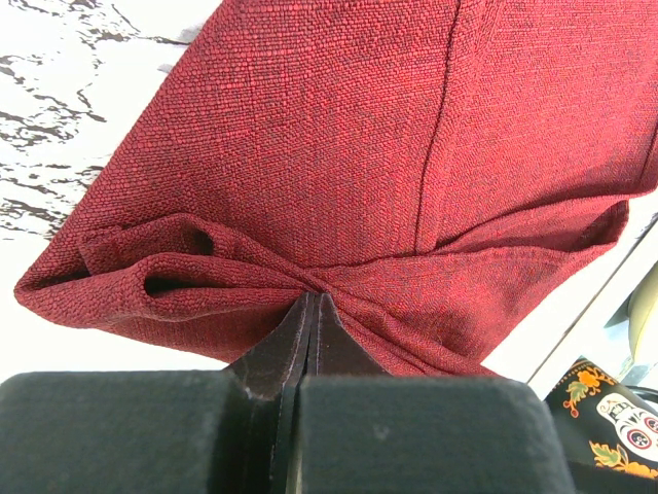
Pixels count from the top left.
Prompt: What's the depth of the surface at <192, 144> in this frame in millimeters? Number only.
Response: 105

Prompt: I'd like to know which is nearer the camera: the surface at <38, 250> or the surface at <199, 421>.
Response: surface at <199, 421>

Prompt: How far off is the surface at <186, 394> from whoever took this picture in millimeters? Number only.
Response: 33

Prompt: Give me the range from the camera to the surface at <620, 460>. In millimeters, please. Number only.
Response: 315

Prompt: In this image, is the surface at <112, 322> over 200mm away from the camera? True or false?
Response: false

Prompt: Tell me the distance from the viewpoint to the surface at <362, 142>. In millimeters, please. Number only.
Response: 131

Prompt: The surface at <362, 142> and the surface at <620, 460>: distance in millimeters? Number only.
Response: 349

